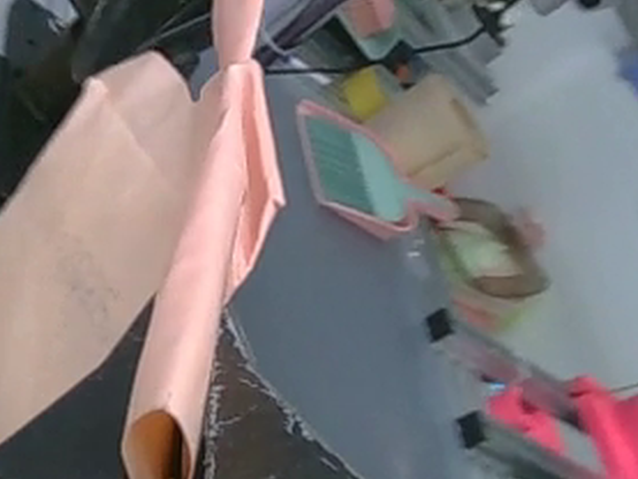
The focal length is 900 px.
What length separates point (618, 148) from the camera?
2.88 meters

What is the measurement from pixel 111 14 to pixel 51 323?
107mm

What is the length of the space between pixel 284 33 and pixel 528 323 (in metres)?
2.06

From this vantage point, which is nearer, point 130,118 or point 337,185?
point 130,118

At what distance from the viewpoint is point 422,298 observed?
0.94 meters

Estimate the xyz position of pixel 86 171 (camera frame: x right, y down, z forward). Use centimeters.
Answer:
(-4.8, -1.4, 18.1)

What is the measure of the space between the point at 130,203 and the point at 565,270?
2.74m

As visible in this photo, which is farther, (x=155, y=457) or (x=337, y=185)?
(x=337, y=185)

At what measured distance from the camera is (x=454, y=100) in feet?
3.31

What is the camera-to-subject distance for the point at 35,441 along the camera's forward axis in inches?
3.35

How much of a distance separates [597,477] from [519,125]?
7.352 feet

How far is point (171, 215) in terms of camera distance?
16.3 cm

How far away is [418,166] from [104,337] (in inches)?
33.24

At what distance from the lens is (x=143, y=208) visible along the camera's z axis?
0.17 m

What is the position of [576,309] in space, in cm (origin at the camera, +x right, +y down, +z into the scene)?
(75.0, 20.0, 273.3)

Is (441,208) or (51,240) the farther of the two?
(441,208)

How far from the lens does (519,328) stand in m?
2.80

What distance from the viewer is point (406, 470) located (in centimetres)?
72.4

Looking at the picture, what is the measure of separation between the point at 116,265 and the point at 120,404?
7.4cm

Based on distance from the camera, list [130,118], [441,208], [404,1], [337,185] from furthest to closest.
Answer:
[404,1] → [441,208] → [337,185] → [130,118]

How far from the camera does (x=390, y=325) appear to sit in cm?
84.1

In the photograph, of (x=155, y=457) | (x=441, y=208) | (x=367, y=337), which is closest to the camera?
(x=155, y=457)

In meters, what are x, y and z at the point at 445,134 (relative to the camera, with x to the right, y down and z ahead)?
(0.134, -0.114, 0.976)
